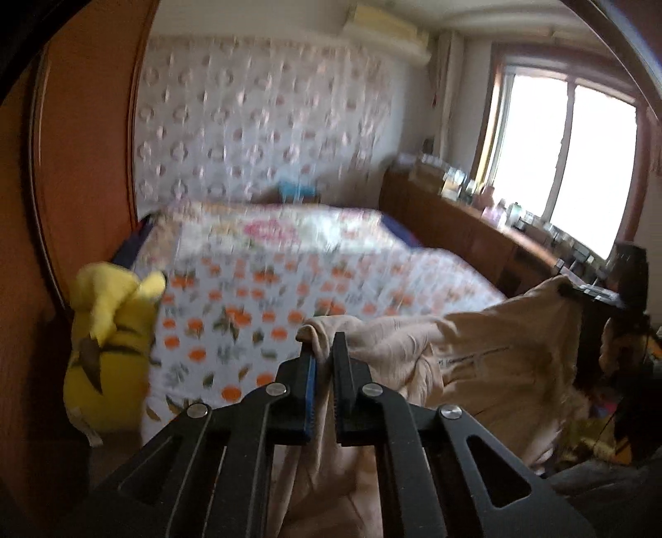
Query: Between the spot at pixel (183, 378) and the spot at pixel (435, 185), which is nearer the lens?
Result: spot at pixel (183, 378)
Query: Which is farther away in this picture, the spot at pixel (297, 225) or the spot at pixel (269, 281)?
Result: spot at pixel (297, 225)
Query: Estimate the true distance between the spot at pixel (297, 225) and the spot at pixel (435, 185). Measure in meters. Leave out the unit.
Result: 1.16
